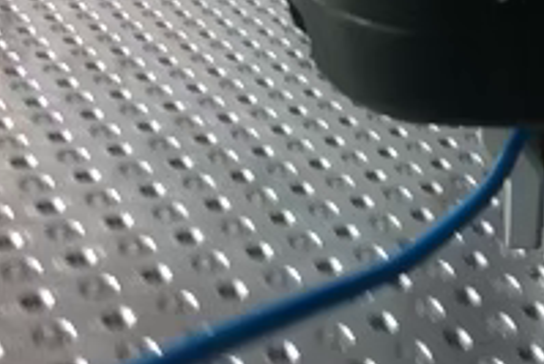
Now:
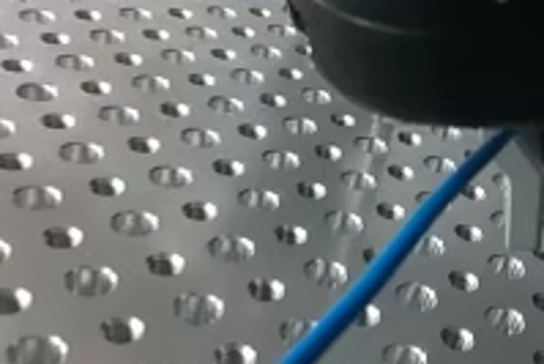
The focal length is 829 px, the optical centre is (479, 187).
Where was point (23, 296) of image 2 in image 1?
out of view
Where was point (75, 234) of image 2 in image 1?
out of view
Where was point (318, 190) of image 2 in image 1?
out of view
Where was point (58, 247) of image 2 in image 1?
out of view
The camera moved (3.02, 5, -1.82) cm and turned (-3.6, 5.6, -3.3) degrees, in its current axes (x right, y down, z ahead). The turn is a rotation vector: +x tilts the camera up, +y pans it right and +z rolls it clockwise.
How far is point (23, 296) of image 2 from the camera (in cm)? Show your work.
In image 1: out of view, so can't triangulate
Depth by eye ~ 14.8 cm
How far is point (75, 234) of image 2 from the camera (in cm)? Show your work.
In image 1: out of view, so can't triangulate
Depth by eye ~ 16.5 cm
